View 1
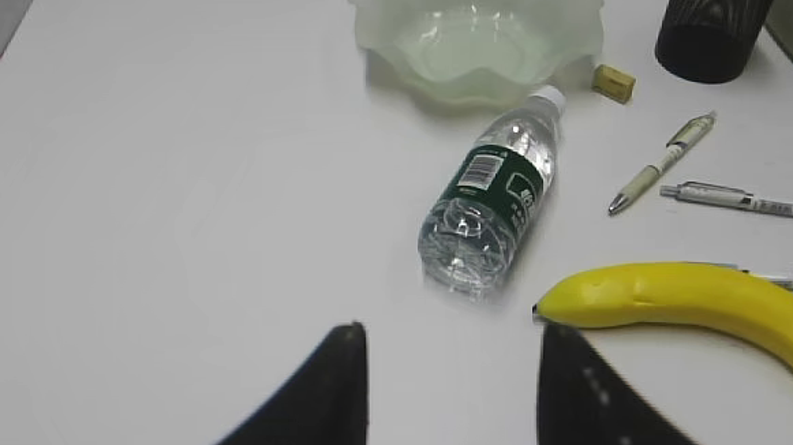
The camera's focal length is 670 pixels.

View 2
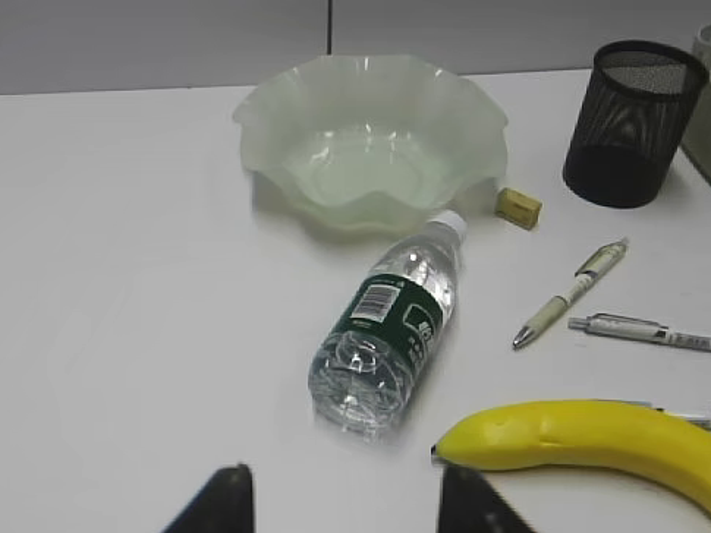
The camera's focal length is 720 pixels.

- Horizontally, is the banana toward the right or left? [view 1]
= right
